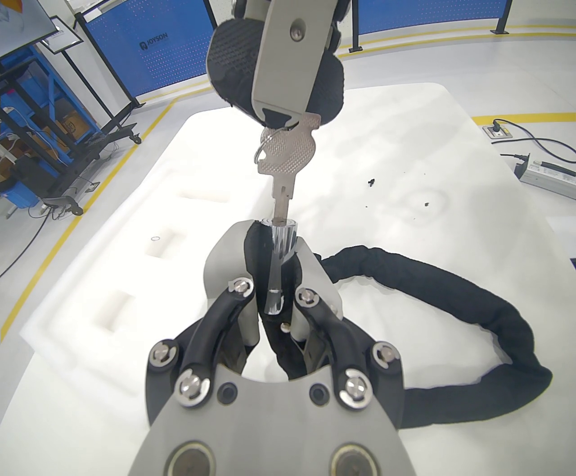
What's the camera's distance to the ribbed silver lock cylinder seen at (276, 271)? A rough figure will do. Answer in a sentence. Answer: Its depth is about 4 inches.
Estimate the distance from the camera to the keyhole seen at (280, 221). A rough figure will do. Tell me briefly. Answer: Approximately 4 inches.
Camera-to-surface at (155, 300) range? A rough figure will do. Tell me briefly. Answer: 8 inches from the camera.
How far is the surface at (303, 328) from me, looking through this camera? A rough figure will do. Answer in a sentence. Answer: The depth is 3 inches.
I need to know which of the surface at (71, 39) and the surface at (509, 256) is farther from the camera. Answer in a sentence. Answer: I think the surface at (71, 39).
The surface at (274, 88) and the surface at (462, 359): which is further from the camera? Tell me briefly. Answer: Looks like the surface at (462, 359).
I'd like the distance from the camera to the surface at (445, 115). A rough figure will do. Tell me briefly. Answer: 14 inches.
